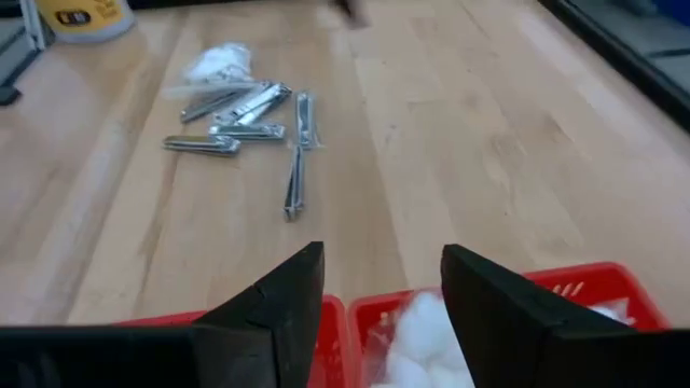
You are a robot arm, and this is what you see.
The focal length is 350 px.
The silver-grey tubes at (243, 119): how far in front of the fingers, along the direction the hand points, in centimetres? Round it. Write numbers in words. -> Twenty-seven centimetres.
how much do we shift the wrist sideways to center the fingers on the silver-grey tubes at (243, 119)
Report lengths in centimetres. Round it. Write numbers in words. -> Twelve centimetres to the left.
